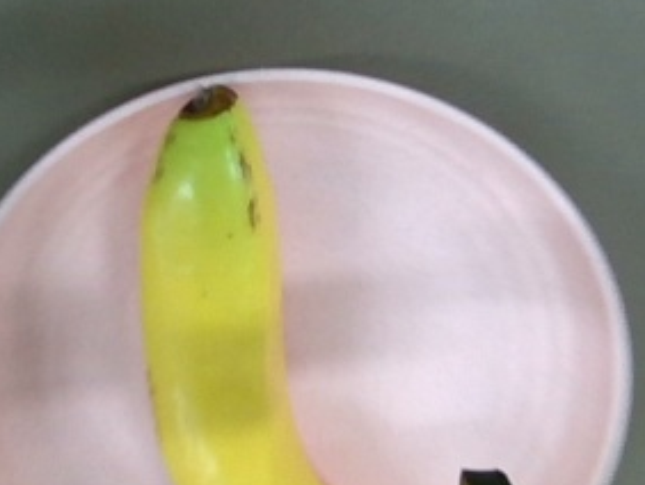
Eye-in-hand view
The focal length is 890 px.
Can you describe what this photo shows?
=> A yellow banana with a greenish, dark-ended tip lies on a pale pink plate. The plate rests on a plain grey surface, and a small black shape pokes in at the bottom edge of the view.
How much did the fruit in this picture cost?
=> The photo doesn't show a price, so I can't tell what it cost.
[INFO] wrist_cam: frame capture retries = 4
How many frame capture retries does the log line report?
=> The log line reports 4 frame capture retries.
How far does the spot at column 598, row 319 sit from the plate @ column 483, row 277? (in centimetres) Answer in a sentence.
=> A string stretched from the plate @ column 483, row 277 to the spot at column 598, row 319 would measure 3.3 cm.
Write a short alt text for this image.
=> Banana on a pink plate
